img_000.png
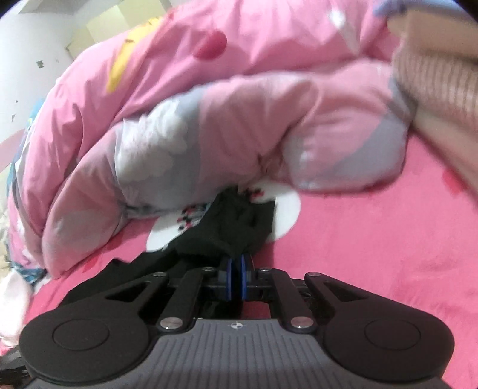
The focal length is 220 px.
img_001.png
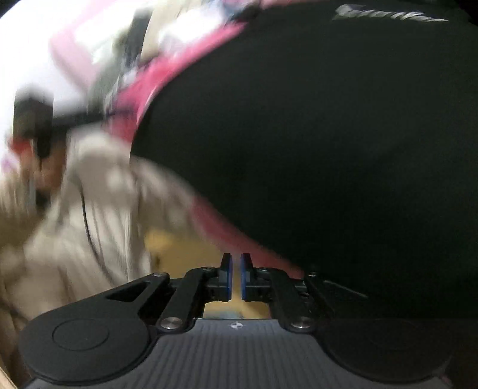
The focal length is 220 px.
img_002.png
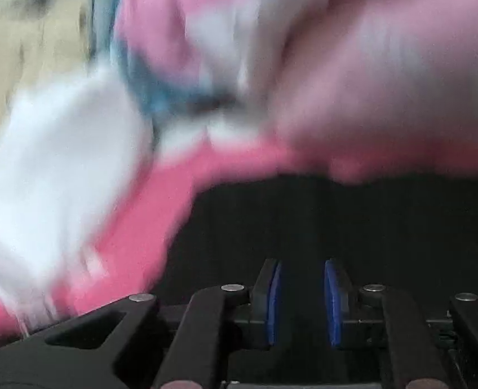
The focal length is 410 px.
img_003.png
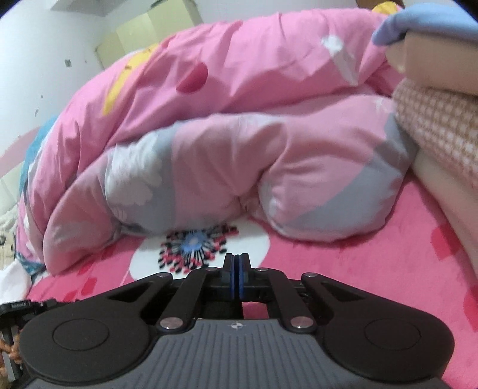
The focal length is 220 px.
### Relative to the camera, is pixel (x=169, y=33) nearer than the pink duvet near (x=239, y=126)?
no

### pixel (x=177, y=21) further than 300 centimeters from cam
no

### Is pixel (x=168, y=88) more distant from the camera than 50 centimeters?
no

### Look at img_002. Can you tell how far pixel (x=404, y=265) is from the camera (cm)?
Its depth is about 17.5 centimeters.

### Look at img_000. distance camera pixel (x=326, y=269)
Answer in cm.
Pixel (x=326, y=269) sits about 18.0 centimeters away.

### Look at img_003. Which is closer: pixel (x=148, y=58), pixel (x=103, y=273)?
Looks like pixel (x=148, y=58).

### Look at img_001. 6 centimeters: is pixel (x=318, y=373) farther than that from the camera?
no

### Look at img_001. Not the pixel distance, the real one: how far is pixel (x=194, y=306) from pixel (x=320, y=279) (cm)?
It's about 5.2 centimeters.

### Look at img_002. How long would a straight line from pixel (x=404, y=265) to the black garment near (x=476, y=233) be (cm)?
Around 3.6 centimeters.

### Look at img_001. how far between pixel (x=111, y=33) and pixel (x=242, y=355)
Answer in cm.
The distance is about 123.0 centimeters.

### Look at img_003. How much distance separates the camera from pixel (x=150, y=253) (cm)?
It's about 34.7 centimeters away.

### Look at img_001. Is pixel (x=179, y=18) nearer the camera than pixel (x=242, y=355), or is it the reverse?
Pixel (x=242, y=355) is closest.

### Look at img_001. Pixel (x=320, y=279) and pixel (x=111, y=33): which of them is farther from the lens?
pixel (x=111, y=33)

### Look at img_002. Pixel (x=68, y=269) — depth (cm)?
29.6 centimeters or so.

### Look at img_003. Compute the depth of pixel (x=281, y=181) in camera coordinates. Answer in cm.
Maybe 22.2 centimeters.

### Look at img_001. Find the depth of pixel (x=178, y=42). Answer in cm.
Estimated at 43.9 centimeters.

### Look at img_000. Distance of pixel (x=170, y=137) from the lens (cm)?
Close to 23.1 centimeters.

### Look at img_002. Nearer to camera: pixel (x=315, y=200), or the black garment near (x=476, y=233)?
The black garment near (x=476, y=233) is closest.

